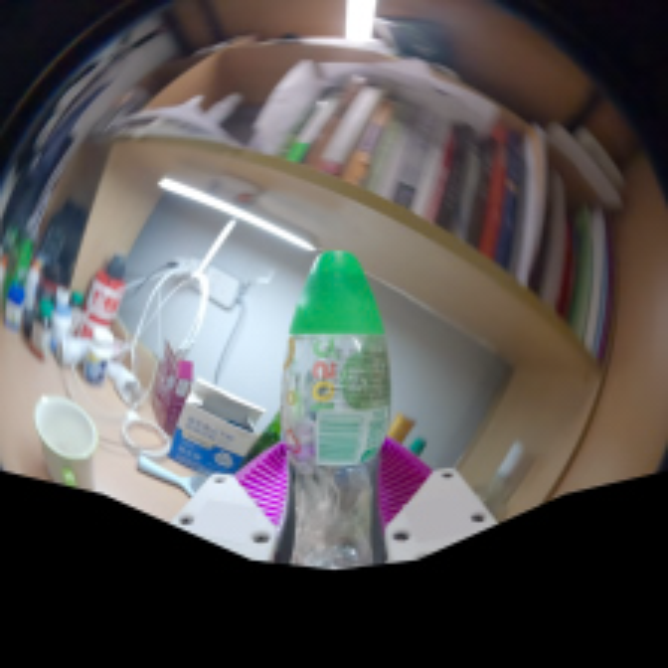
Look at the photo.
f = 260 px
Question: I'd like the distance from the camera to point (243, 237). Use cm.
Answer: 61.1 cm.

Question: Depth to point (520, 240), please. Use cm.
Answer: 23.9 cm.

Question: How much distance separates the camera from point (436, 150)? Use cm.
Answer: 27.9 cm.

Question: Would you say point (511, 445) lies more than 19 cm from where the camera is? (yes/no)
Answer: Yes.

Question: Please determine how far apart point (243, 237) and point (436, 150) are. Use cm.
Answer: 50.4 cm.

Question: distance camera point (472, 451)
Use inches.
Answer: 19.2 in.

